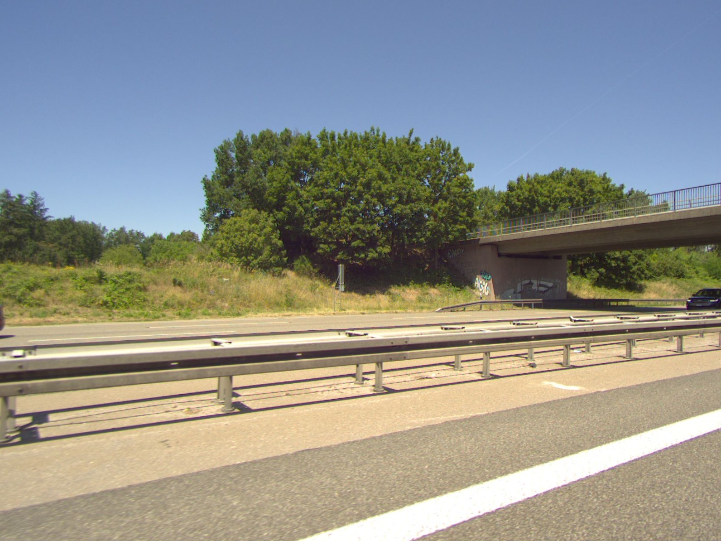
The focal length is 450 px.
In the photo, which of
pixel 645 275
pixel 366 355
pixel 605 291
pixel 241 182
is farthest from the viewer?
pixel 645 275

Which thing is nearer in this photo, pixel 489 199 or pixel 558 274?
pixel 558 274

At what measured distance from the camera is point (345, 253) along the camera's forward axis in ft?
120

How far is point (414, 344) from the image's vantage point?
5.86 meters

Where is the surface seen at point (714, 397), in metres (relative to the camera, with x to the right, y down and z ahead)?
(4.49, 1.55, 5.68)

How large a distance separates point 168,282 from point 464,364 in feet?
75.6

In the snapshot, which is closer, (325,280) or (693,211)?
(693,211)

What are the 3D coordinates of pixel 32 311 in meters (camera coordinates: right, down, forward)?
(-10.00, 1.21, 13.50)

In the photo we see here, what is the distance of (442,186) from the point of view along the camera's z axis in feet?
136

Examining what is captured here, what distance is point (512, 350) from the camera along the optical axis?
920 cm

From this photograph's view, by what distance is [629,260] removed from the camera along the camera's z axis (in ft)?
180

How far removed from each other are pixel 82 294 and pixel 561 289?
45668 millimetres

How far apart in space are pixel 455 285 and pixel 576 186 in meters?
23.5

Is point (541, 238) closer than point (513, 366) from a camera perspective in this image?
No

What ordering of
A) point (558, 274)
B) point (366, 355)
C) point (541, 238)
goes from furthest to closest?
point (558, 274) > point (541, 238) > point (366, 355)

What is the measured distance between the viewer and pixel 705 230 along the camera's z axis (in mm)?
28419

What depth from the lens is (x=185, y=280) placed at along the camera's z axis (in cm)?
2696

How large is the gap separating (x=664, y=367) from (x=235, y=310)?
22.2 meters

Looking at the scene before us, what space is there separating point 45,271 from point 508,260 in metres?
38.4

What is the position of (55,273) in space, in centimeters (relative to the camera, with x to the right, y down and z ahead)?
(-1658, 16, 2407)

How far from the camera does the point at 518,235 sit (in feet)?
132

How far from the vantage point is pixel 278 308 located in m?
26.8

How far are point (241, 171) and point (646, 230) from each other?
3501 centimetres
